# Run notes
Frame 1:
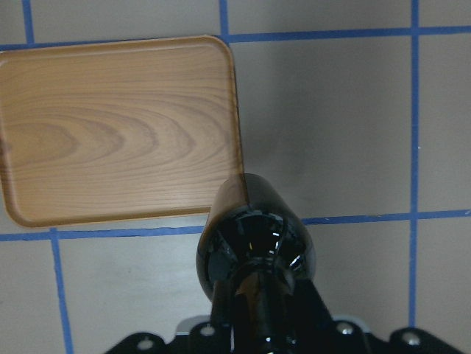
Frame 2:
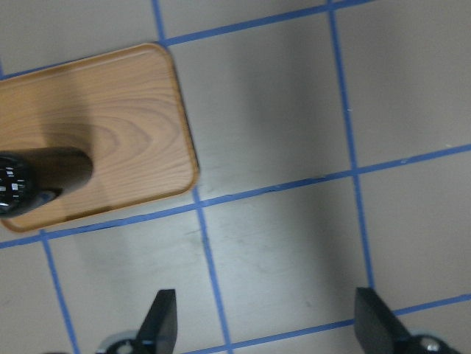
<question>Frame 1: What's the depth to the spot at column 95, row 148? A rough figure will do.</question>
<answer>44 centimetres</answer>
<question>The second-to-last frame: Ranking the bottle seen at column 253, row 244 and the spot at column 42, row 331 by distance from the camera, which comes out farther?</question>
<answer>the spot at column 42, row 331</answer>
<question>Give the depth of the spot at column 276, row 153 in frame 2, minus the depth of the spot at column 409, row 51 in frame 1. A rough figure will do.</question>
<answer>8 centimetres</answer>
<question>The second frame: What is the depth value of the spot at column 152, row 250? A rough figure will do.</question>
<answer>53 centimetres</answer>
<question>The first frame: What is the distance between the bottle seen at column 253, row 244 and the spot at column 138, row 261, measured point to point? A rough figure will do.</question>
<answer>32 centimetres</answer>
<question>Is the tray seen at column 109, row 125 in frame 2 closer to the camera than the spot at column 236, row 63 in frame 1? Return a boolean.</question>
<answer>false</answer>
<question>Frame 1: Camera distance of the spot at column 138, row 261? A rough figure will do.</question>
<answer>46 centimetres</answer>
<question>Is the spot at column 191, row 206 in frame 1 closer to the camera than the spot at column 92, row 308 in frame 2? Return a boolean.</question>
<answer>true</answer>
